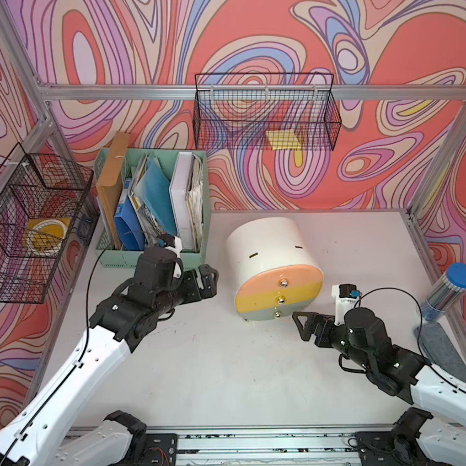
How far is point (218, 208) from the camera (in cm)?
125.5
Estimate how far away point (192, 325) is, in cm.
94.6
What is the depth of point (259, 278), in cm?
77.3
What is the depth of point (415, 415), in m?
0.671
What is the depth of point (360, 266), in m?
1.092
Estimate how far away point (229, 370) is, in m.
0.873
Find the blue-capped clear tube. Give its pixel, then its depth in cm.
(457, 279), 80.9 cm
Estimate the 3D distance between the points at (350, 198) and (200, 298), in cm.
79.9
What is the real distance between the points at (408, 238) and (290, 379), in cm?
65.6
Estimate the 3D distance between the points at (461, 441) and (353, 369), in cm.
20.1
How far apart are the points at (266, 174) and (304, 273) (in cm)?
49.3
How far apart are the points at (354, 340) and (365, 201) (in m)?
0.742
